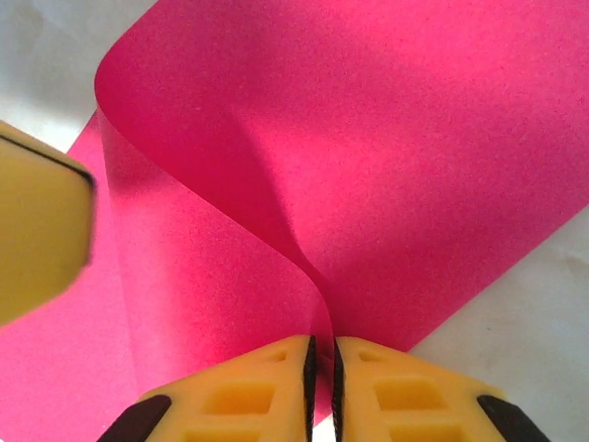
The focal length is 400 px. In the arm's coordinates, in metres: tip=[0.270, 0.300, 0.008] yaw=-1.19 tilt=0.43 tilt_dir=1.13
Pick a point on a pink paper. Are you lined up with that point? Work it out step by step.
Pink paper: pixel (344, 139)
Spot straight below the gripper: (325, 354)
Error right in the image ≈ 0.005 m
Error up in the image ≈ 0.050 m
Image right, in the arm's axes = (cos(yaw), sin(yaw)) = (cos(-1.19), sin(-1.19)) = (0.372, -0.928)
Image up, in the arm's axes = (-sin(yaw), cos(yaw)) = (0.928, 0.372)
Move = error right * image right + error up * image up = 0.005 * (0.372, -0.928) + 0.050 * (0.928, 0.372) = (0.048, 0.014) m
Goal = tip + move = (0.270, 0.300) + (0.048, 0.014) = (0.318, 0.314) m
Length of the move = sqrt(0.048^2 + 0.014^2) = 0.050 m
Lined up (within 0.02 m)? 0.050 >= 0.02, so no
